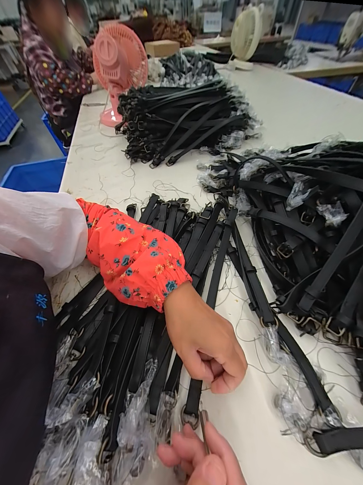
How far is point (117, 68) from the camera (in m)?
0.579
